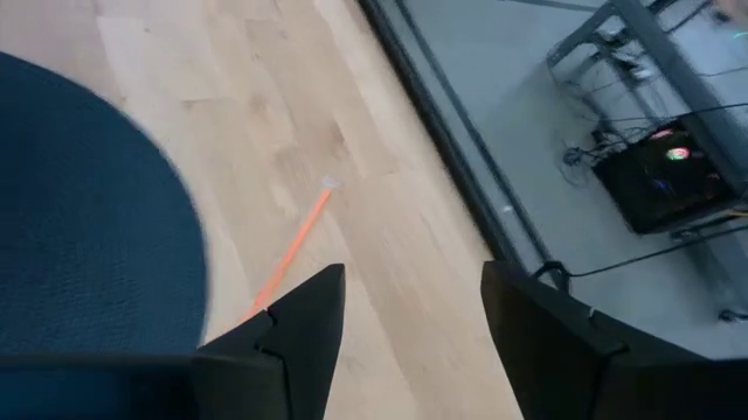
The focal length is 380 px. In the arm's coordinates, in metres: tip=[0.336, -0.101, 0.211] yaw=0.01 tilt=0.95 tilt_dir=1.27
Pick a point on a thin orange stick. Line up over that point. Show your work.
Thin orange stick: at (265, 293)
Where the gripper would land: (278, 369)
Offset right in the picture ~ -0.017 m
Offset up in the picture ~ 0.056 m
Picture right, in the arm's axes = (cos(yaw), sin(yaw)) = (cos(0.01), sin(0.01)) = (1.000, 0.010)
Picture up, in the arm's axes = (-sin(yaw), cos(yaw)) = (-0.010, 1.000)
Move = offset right * picture right + offset up * picture up = -0.017 * (1.000, 0.010) + 0.056 * (-0.010, 1.000) = (-0.018, 0.056) m
Goal = tip + move = (0.336, -0.101) + (-0.018, 0.056) = (0.318, -0.045) m
Distance to move = sqrt((-0.018)**2 + 0.056**2) = 0.059 m
Lined up already (within 0.02 m)? 0.059 >= 0.02, so no
